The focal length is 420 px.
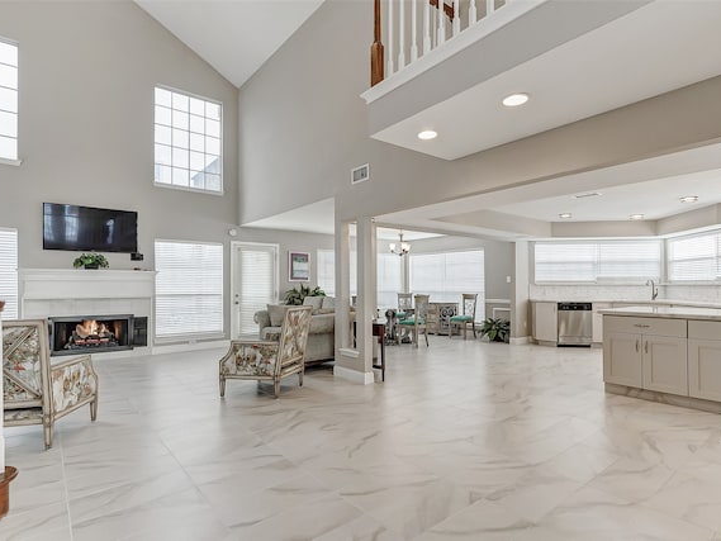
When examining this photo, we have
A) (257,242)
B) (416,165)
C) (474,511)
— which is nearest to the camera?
(474,511)

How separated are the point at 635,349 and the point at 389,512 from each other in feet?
11.6

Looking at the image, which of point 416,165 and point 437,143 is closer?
point 437,143

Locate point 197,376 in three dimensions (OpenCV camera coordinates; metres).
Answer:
(-2.18, 1.43, 5.74)

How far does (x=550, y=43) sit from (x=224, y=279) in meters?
7.63

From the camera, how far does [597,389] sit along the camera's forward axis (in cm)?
479

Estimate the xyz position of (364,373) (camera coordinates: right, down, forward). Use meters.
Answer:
(0.05, 1.27, 5.22)

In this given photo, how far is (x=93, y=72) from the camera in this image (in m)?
7.23

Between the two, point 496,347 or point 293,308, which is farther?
point 496,347

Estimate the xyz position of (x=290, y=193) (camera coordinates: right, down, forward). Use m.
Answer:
(-1.14, -1.27, 6.98)

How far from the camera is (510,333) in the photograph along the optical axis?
863 cm

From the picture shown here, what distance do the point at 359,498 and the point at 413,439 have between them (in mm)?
1018

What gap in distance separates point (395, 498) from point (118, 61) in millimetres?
8322

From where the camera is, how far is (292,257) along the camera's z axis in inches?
379

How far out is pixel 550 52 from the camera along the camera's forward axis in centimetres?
221

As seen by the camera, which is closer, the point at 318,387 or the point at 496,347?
the point at 318,387

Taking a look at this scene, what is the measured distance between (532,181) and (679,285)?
5.98 meters

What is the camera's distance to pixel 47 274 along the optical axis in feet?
21.8

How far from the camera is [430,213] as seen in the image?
4.93 metres

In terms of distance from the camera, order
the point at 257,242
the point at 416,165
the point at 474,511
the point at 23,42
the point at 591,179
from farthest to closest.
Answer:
the point at 257,242 → the point at 23,42 → the point at 416,165 → the point at 591,179 → the point at 474,511

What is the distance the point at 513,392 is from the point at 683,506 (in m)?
2.46

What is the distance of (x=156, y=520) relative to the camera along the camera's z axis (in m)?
2.25

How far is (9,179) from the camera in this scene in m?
6.46
